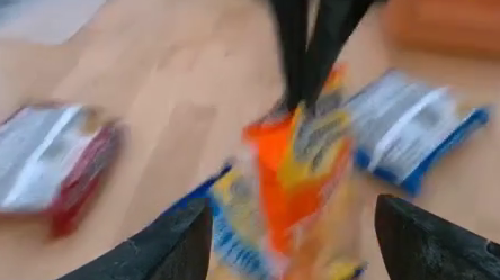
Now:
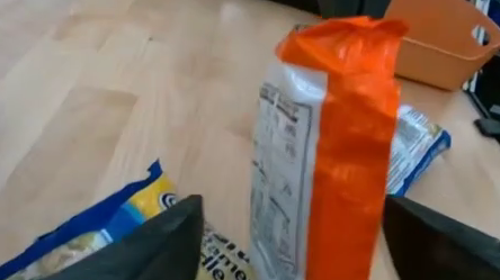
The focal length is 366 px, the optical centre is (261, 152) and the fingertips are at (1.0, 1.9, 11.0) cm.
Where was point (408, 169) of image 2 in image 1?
[427, 151]
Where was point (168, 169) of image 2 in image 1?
[238, 162]
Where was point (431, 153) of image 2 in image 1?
[460, 132]
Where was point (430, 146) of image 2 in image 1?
[457, 127]
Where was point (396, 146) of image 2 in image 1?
[415, 133]
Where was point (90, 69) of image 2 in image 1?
[184, 90]
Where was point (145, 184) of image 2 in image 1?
[219, 177]
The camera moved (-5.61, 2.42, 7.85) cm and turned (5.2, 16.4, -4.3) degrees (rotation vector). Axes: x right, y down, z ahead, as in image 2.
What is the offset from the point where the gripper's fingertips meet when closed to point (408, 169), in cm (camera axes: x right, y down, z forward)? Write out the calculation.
Match in image 1: (427, 151)
Lens distortion: small
Corrected for the turn = (427, 151) rotated by (-5.2, -16.4, 4.3) degrees = (311, 191)
Disparity in x = 311 - 408 = -97 px
Pixels from centre = 311 - 261 = 50 px
Depth = (focal length × move right - pixels from centre × move ahead) / disparity = (366 × (-5.61) - 50 × 7.85) / (-97) = (-2053.26 - 392.5) / (-97) = -2445.76 / (-97) = 25.2 cm
Right of the camera = (x - centre x) × depth / focal length = (408 - 261) × 25.2 / 366 = 10.1 cm
Down from the camera = (y - centre y) × depth / focal length = (169 - 152) × 25.2 / 366 = 1.2 cm
Offset = (right, down, depth) - fingertips = (10.1, 1.2, 25.2) - (1.0, 1.9, 11.0) = (9.1, -0.7, 14.2) cm
Between the fingers? no
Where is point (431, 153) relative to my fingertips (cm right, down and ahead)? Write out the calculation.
Match in image 1: (460, 132)
Lens distortion: small
Corrected for the turn = (460, 132) rotated by (-5.2, -16.4, 4.3) degrees = (339, 176)
Disparity in x = 339 - 431 = -92 px
Pixels from centre = 339 - 261 = 78 px
Depth = (focal length × move right - pixels from centre × move ahead) / disparity = (366 × (-5.61) - 78 × 7.85) / (-92) = (-2053.26 - 612.3) / (-92) = -2665.56 / (-92) = 29.0 cm
Right of the camera = (x - centre x) × depth / focal length = (431 - 261) × 29.0 / 366 = 13.5 cm
Down from the camera = (y - centre y) × depth / focal length = (153 - 152) × 29.0 / 366 = 0.1 cm
Offset = (right, down, depth) - fingertips = (13.5, 0.1, 29.0) - (1.0, 1.9, 11.0) = (12.5, -1.8, 18.0) cm
Between the fingers? no
